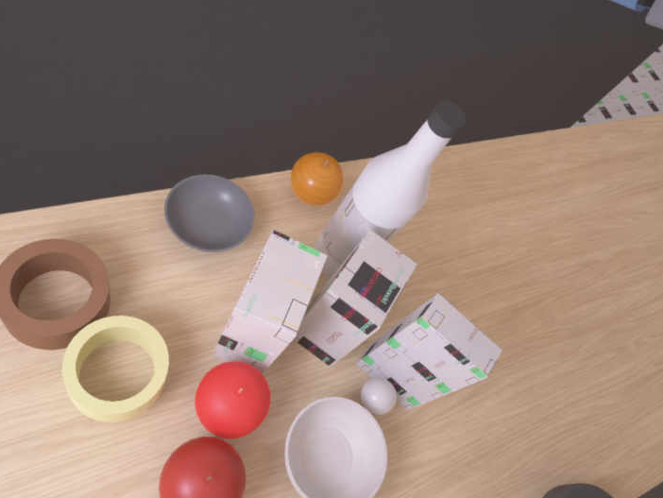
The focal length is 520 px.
The ball @ <378, 396> has a depth from the camera of sixty-one centimetres.
The spot at <323, 495> has a depth from the camera of fifty-seven centimetres.
The distance between the lens and the spot at <322, 465> is fifty-nine centimetres.
From the look of it, the bottle @ <389, 189> is fifty-four centimetres from the camera.
The spot at <61, 442> is at a depth of fifty-two centimetres.
From the look of it, the box @ <431, 353> is fifty-five centimetres from the camera.
